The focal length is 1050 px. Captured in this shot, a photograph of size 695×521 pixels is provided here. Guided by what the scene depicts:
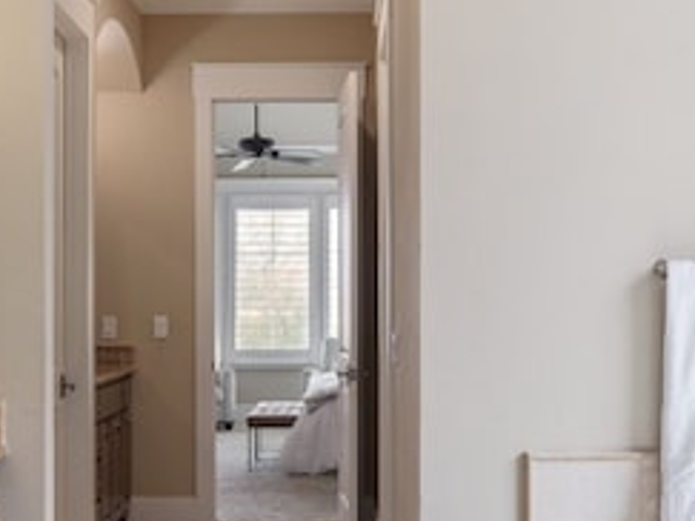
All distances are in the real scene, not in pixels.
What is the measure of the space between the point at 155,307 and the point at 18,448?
2.97 meters

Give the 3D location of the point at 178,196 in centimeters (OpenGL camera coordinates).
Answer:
(-91, 34, -578)

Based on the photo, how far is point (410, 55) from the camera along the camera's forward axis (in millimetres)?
3239

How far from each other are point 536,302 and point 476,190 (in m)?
0.34

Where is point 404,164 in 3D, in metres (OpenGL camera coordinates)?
(0.19, 0.31, -3.50)

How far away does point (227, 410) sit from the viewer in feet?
33.0

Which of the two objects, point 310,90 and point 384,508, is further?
point 310,90

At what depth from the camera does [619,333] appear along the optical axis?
277 centimetres

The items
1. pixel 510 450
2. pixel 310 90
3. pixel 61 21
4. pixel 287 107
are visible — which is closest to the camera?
pixel 510 450

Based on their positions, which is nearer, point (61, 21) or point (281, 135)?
point (61, 21)

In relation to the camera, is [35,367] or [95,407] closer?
[35,367]

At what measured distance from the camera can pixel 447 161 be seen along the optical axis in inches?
111

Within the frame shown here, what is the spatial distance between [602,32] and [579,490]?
1.22 metres

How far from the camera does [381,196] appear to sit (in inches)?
182

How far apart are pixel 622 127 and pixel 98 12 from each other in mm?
2855

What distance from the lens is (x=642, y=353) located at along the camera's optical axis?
2.77 m

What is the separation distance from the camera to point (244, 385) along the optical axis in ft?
34.1

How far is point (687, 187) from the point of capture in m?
2.81

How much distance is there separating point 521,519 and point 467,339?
0.50 meters

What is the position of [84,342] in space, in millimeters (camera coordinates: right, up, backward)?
(-1126, -356, -4510)

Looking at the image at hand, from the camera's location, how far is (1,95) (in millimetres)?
2851

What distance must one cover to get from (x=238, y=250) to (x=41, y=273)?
25.3ft

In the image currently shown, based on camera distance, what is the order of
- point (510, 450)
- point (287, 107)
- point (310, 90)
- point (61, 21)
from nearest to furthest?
1. point (510, 450)
2. point (61, 21)
3. point (310, 90)
4. point (287, 107)
